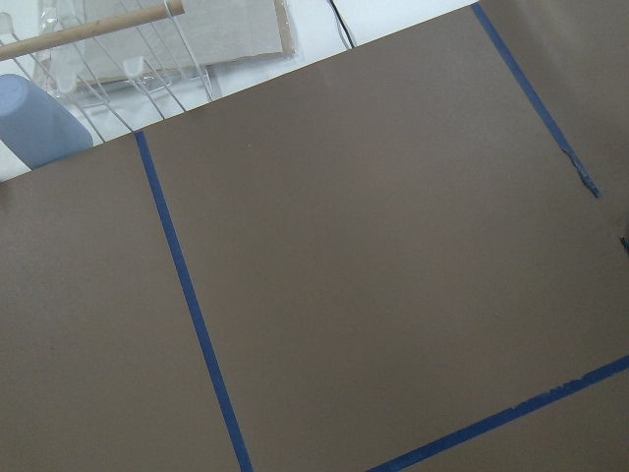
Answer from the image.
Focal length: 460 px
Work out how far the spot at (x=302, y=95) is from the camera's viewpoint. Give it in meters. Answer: roughly 0.498 m
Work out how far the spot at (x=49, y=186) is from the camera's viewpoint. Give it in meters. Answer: roughly 0.484 m
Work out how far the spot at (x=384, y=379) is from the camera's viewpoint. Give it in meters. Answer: roughly 0.412 m
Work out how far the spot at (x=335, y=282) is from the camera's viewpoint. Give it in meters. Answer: roughly 0.439 m
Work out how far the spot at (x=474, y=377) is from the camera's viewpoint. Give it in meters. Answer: roughly 0.408 m
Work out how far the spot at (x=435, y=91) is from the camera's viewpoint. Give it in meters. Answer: roughly 0.490 m
